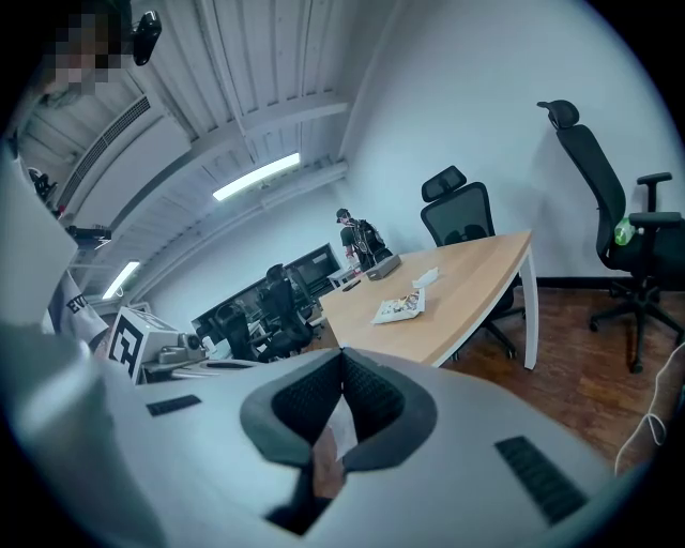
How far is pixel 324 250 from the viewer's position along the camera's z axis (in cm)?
335.5

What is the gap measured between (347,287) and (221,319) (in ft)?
4.032

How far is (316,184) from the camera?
275.4 cm

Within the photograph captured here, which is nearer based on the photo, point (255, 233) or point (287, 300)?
point (287, 300)

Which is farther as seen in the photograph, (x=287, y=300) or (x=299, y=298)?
(x=299, y=298)

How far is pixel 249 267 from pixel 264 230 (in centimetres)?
80.2

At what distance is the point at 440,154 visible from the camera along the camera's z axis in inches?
46.68

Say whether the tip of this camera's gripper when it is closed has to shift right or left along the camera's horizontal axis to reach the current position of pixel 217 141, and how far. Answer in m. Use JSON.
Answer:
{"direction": "left", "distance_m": 1.512}

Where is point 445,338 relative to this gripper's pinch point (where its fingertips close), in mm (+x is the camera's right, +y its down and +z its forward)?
(209, 79, 167)

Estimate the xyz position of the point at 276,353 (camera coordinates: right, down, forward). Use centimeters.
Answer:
(-62.0, 77.2, 136.0)

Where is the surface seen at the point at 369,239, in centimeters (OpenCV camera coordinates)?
(33.8, -40.7, 199.5)

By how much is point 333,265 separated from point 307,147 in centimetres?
234.8

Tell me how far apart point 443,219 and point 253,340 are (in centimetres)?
199.2

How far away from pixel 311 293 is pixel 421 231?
2383 millimetres

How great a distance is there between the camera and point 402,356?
0.963ft

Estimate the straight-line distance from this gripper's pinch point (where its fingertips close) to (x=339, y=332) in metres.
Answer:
0.488

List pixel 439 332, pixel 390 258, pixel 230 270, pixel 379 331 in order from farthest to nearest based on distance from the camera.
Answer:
pixel 230 270
pixel 390 258
pixel 379 331
pixel 439 332

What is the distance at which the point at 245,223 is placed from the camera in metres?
2.953

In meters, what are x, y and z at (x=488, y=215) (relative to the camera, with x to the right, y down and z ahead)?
(0.957, -0.367, 0.818)

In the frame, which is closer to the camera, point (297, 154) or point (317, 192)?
point (297, 154)

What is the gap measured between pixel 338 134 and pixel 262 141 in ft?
3.881

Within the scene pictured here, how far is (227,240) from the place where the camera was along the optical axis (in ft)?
9.496

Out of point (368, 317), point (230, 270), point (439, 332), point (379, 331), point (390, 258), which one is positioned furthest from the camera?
point (230, 270)

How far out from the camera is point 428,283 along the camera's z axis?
21.60 inches

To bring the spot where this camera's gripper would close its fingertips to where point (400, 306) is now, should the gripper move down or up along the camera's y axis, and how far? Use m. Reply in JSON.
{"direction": "down", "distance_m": 0.044}

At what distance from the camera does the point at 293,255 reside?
3.192 metres

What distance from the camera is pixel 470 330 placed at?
28.9cm
